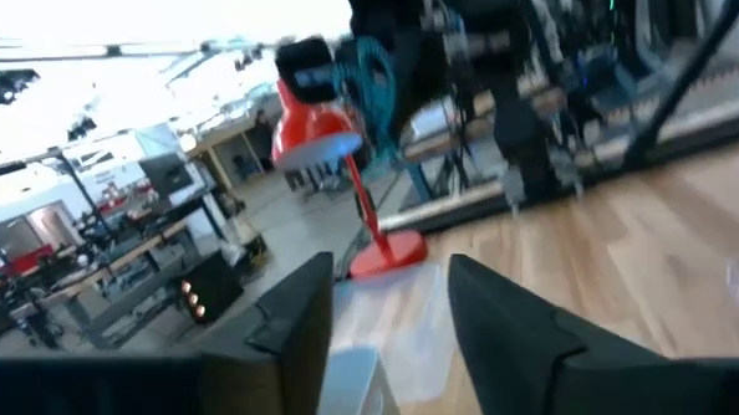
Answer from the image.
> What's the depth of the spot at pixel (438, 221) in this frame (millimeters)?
Approx. 816 mm
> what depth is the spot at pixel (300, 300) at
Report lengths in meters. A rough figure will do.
Approx. 0.08 m
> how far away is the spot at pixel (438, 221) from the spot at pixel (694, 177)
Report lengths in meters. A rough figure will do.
Approx. 0.41 m
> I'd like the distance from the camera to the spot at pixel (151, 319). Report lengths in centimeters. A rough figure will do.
Approx. 360 cm
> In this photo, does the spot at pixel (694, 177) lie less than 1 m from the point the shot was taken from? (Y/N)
Y
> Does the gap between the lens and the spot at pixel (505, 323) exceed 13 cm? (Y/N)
N
